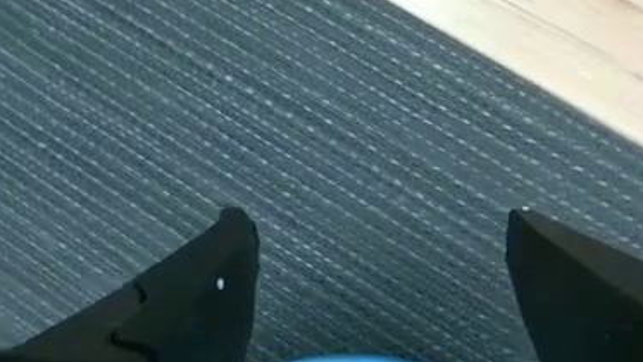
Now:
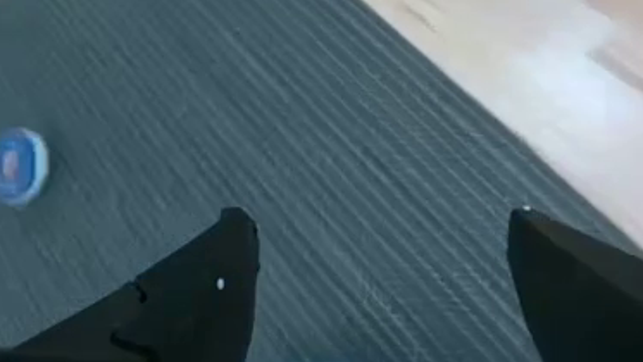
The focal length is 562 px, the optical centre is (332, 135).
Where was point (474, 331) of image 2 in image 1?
[327, 152]
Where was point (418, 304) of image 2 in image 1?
[260, 139]
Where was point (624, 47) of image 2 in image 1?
out of view
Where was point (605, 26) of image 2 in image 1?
out of view
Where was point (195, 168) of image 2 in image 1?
out of view
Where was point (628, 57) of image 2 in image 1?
out of view
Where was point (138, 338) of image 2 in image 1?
on the gripper
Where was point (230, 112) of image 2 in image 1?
out of view
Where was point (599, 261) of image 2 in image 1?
on the gripper
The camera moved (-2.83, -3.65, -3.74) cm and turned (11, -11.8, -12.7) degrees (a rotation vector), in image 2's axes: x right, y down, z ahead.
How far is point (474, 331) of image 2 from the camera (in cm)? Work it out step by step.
In image 1: (327, 152)
Lens distortion: small
Corrected for the turn = (327, 152) rotated by (-11, 11.8, 12.7) degrees = (429, 274)
Parallax in y = 274 - 331 = -57 px
Pixels from centre = 274 - 135 = 139 px
Depth = (focal length * move down - pixels from centre * move ahead) / parallax = (562 * (-3.65) - 139 * (-3.74)) / (-57) = (-2051.3 - (-519.86)) / (-57) = -1531.44 / (-57) = 26.9 cm
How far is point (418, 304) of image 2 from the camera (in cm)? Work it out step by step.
In image 1: (260, 139)
Lens distortion: small
Corrected for the turn = (260, 139) rotated by (-11, 11.8, 12.7) degrees = (364, 244)
Parallax in y = 244 - 304 = -60 px
Pixels from centre = 244 - 135 = 109 px
Depth = (focal length * move down - pixels from centre * move ahead) / parallax = (562 * (-3.65) - 109 * (-3.74)) / (-60) = (-2051.3 - (-407.66)) / (-60) = -1643.64 / (-60) = 27.4 cm
